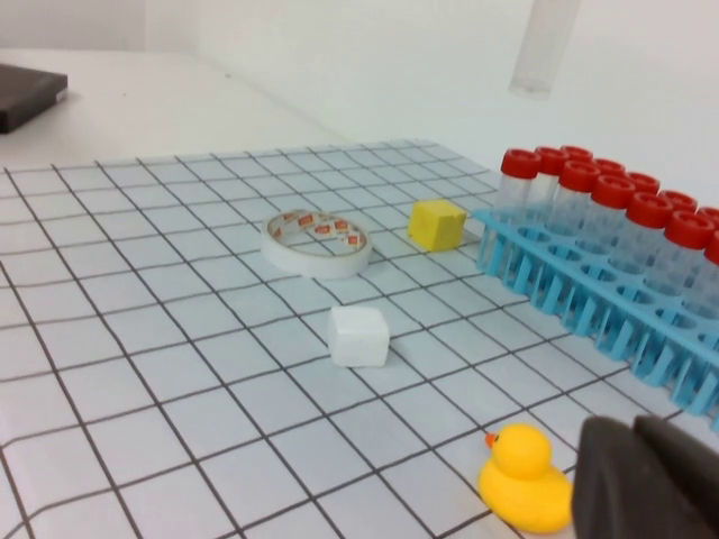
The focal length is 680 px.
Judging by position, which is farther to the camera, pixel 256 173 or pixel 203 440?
pixel 256 173

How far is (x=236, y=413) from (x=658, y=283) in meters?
0.286

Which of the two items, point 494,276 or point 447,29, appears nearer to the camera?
point 494,276

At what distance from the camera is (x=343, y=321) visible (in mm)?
431

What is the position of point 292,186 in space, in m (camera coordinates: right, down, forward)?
(-0.059, -0.092, 0.691)

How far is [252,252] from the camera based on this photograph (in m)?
0.552

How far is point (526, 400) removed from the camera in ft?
1.389

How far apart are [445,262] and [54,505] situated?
1.223 feet

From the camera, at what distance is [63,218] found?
1.814 feet

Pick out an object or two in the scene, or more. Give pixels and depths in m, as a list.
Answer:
- yellow duck (522, 477): 0.326 m

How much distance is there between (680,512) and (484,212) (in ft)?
1.602

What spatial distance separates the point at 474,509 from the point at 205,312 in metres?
0.223

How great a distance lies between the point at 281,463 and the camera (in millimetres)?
349

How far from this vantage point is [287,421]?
0.377 m

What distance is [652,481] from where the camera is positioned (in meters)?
0.090

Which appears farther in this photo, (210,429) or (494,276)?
(494,276)

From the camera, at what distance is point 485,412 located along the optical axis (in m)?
0.407

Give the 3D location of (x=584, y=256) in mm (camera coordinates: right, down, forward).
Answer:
(169, -15, 493)
